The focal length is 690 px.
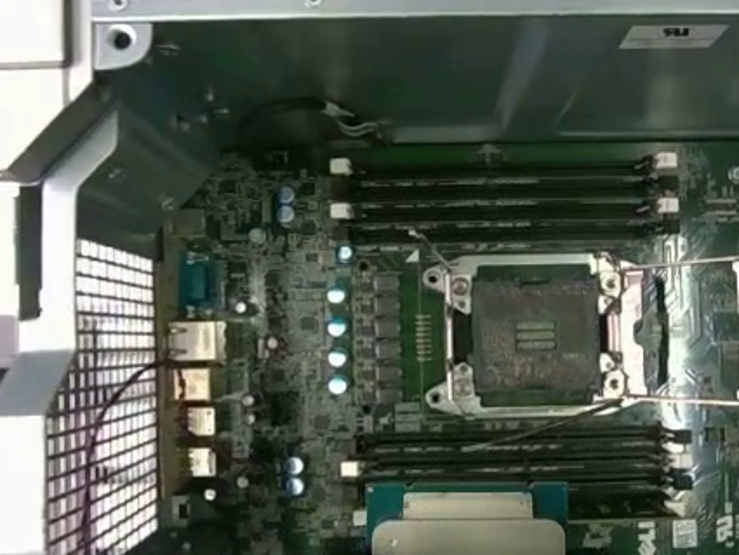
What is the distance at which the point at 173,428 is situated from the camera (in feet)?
0.996

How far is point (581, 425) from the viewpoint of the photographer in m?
0.311

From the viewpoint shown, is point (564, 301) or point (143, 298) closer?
point (143, 298)

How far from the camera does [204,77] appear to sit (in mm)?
242

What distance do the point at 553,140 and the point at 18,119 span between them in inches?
8.83

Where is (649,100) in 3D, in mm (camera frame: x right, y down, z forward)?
(113, -71, 271)

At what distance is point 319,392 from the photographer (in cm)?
32.3

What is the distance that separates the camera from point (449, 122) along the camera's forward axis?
30.1cm

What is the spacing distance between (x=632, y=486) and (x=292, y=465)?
6.16 inches

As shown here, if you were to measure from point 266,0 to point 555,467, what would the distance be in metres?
0.233

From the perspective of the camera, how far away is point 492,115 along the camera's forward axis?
289 mm

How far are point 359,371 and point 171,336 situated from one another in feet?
0.277

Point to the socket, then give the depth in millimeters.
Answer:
(538, 334), 315 millimeters

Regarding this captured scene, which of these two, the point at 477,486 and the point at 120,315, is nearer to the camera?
the point at 477,486

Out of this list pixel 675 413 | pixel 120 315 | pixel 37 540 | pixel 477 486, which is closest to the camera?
pixel 477 486

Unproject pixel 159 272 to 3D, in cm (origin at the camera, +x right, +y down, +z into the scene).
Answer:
(-8.8, -0.2, 29.9)

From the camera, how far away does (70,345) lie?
0.194 m

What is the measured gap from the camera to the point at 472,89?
0.255 metres
